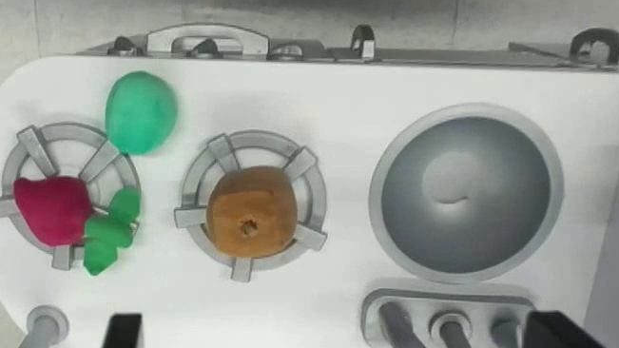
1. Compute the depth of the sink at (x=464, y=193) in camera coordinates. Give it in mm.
approximately 627 millimetres
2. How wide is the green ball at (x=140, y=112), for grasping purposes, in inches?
approximately 2.4 inches
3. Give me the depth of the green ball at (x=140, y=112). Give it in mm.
approximately 567 millimetres
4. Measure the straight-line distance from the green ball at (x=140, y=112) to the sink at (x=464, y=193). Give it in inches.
approximately 11.7 inches
